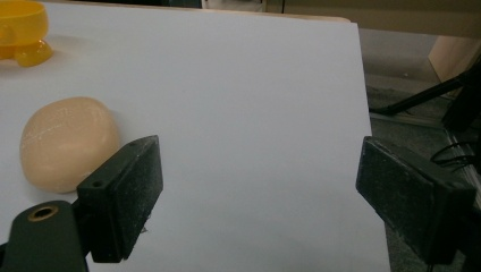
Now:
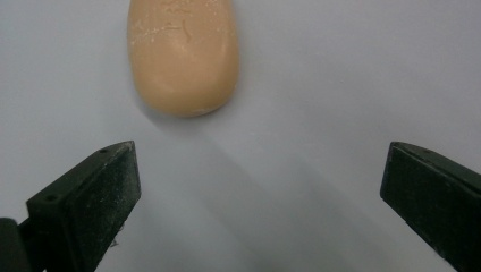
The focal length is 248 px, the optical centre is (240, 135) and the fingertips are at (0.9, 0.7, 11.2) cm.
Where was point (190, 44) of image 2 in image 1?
[71, 131]
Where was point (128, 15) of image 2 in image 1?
[22, 133]
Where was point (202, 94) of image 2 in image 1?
[84, 161]
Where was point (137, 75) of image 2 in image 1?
[25, 165]
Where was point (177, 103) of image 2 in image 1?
[62, 174]
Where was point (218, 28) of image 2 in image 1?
[95, 119]
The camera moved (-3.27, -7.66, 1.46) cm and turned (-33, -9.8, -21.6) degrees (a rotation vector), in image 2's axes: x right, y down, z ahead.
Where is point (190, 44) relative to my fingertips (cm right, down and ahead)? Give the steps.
In image 1: (71, 131)
Lens distortion: small
Corrected for the turn = (71, 131) rotated by (33, 9.8, 21.6) degrees = (136, -91)
Parallax in y = -91 - 44 = -135 px
Pixels from centre = -91 - 135 = -226 px
Depth = (focal length · move down - pixels from centre · move ahead) / parallax = (248 · (-7.66) - (-226) · 1.46) / (-135) = (-1899.68 - (-329.96)) / (-135) = -1569.72 / (-135) = 11.6 cm
Right of the camera = (x - centre x) · depth / focal length = (190 - 240) · 11.6 / 248 = -2.3 cm
Down from the camera = (y - centre y) · depth / focal length = (44 - 135) · 11.6 / 248 = -4.3 cm
From the fingertips = (right, down, depth) - fingertips = (-2.3, -4.3, 11.6) - (0.9, 0.7, 11.2) = (-3.2, -5.0, 0.4) cm
Is that point where the fingertips would close? no
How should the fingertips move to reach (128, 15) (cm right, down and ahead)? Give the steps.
In image 1: (22, 133)
Lens distortion: small
Corrected for the turn = (22, 133) rotated by (33, 9.8, 21.6) degrees = (85, -108)
Parallax in y = -108 - 15 = -123 px
Pixels from centre = -108 - 135 = -243 px
Depth = (focal length · move down - pixels from centre · move ahead) / parallax = (248 · (-7.66) - (-243) · 1.46) / (-123) = (-1899.68 - (-354.78)) / (-123) = -1544.9 / (-123) = 12.6 cm
Right of the camera ≈ -5.7 cm
Down from the camera ≈ -6.2 cm
From the fingertips = (right, down, depth) - fingertips = (-5.7, -6.2, 12.6) - (0.9, 0.7, 11.2) = (-6.6, -6.9, 1.4) cm
Is that point where the fingertips would close? no
